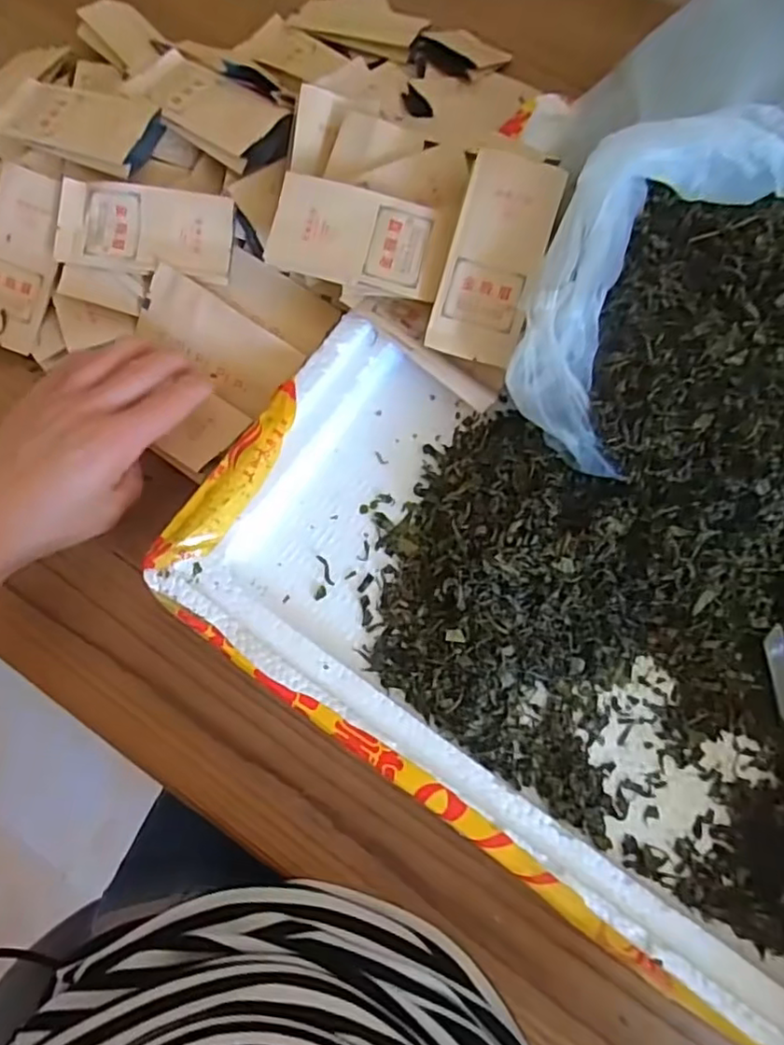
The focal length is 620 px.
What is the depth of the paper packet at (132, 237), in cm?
39.1
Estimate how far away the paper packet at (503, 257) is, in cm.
35.1
